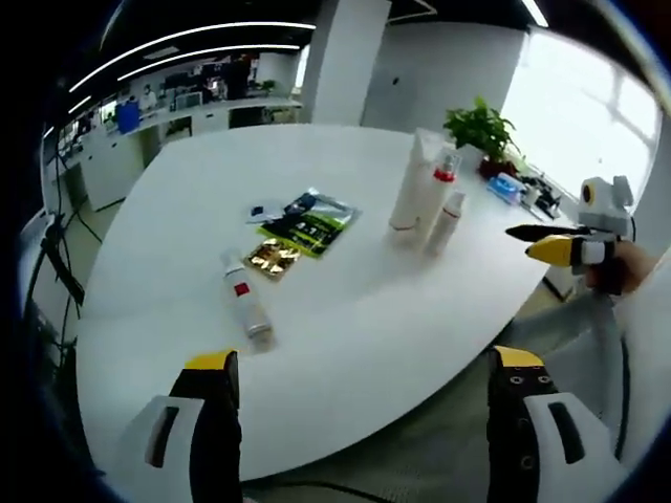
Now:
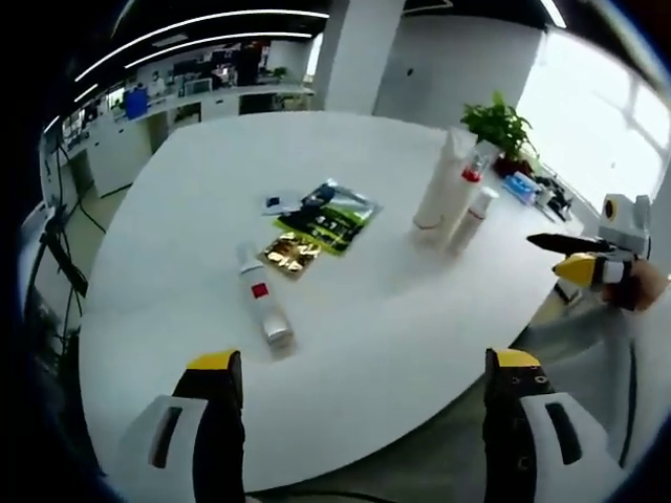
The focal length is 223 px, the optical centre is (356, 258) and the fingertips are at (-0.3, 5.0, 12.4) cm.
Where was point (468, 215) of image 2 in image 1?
[443, 214]
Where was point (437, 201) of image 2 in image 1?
[411, 203]
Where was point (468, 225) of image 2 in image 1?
[444, 225]
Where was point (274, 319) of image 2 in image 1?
[254, 315]
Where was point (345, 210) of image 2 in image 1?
[325, 216]
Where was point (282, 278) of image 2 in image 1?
[265, 280]
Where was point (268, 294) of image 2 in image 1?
[249, 292]
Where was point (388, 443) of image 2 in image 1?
[374, 431]
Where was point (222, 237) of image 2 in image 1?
[209, 245]
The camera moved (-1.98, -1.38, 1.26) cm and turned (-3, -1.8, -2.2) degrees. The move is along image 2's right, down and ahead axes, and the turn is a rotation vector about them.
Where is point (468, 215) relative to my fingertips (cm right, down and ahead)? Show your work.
In image 1: (443, 214)
Lens distortion: too large to triangulate
Depth ≈ 29.0 cm
Right of the camera ≈ 16.2 cm
Down from the camera ≈ -6.3 cm
Offset = (right, down, depth) - fingertips = (16.2, -6.3, 29.0) - (-0.3, 5.0, 12.4) = (16.5, -11.3, 16.6) cm
Would closing now pinch that exact spot? no
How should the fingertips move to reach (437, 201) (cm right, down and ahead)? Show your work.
In image 1: (411, 203)
Lens distortion: too large to triangulate
Depth ≈ 28.4 cm
Right of the camera ≈ 11.2 cm
Down from the camera ≈ -7.8 cm
Offset = (right, down, depth) - fingertips = (11.2, -7.8, 28.4) - (-0.3, 5.0, 12.4) = (11.5, -12.8, 16.0) cm
Would closing now pinch that exact spot? no
